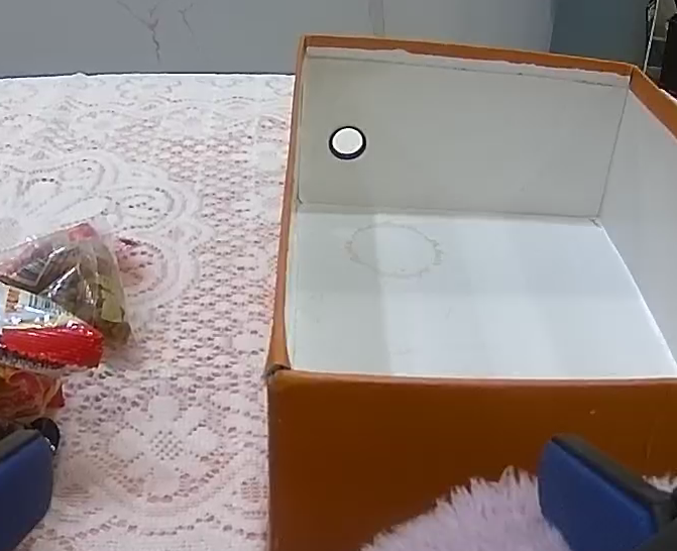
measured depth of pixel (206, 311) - 15 inches
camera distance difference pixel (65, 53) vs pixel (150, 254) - 51 inches
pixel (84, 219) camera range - 18 inches
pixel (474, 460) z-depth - 8 inches
